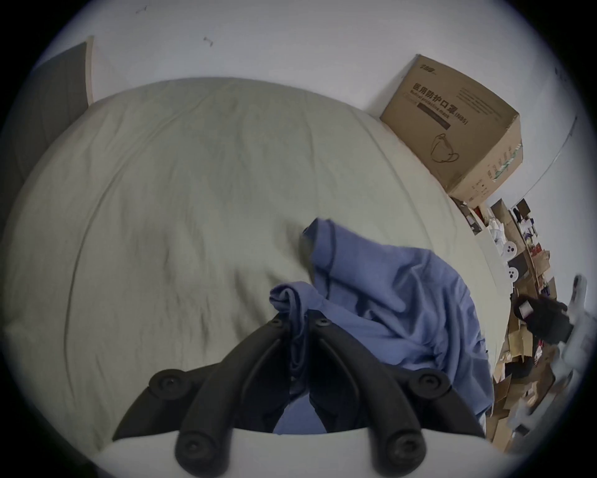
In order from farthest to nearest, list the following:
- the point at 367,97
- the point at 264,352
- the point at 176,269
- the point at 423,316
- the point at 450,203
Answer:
the point at 367,97 → the point at 450,203 → the point at 423,316 → the point at 176,269 → the point at 264,352

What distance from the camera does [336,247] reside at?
132mm

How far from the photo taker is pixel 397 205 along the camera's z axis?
0.279 m

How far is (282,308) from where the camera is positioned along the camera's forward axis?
0.108 m

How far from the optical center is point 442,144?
497mm

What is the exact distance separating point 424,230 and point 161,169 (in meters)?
0.421

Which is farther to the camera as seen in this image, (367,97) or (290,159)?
(367,97)

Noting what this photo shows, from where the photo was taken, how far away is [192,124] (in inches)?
8.89

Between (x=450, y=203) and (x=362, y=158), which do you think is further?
(x=450, y=203)

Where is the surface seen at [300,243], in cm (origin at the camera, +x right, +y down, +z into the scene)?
(0.1, 0.4, 17.3)

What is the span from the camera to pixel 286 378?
7.6cm

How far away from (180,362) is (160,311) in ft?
0.134

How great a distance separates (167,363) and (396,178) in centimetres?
46.8

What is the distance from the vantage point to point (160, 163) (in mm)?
167

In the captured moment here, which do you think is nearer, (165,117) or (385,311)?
(385,311)

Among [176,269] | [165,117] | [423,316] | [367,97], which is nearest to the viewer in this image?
[176,269]

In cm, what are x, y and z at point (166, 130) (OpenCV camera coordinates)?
(-22.0, -18.1, 20.1)

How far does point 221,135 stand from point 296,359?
0.294m

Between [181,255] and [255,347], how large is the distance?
4.22 inches

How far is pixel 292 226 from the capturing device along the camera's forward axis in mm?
181

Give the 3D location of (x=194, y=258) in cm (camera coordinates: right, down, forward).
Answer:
(-8.8, 1.5, 13.2)

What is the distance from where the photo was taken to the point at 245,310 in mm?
126

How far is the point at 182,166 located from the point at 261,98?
0.354m
